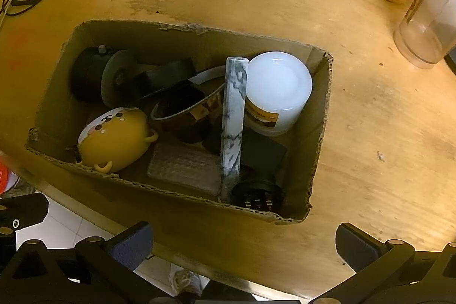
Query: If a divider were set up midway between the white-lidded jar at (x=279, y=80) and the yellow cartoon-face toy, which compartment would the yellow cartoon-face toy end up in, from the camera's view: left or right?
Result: Left
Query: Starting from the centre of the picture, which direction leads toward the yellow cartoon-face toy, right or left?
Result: Left
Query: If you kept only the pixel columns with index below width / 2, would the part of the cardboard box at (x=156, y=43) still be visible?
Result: Yes
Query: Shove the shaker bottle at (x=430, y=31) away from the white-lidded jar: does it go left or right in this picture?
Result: Right
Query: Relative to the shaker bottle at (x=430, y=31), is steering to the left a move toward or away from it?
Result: Away from
